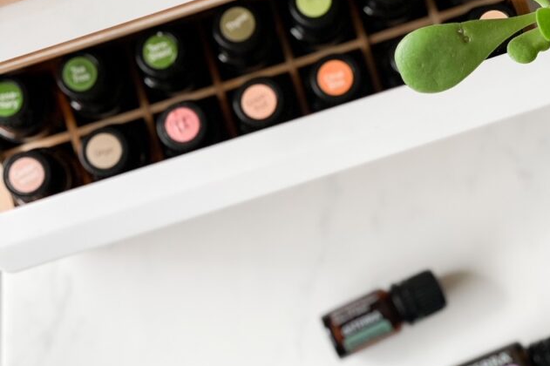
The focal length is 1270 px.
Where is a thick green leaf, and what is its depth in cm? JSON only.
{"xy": [451, 50], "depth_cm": 39.5}
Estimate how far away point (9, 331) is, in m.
0.585
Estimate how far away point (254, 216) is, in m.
0.572
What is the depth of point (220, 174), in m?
0.463
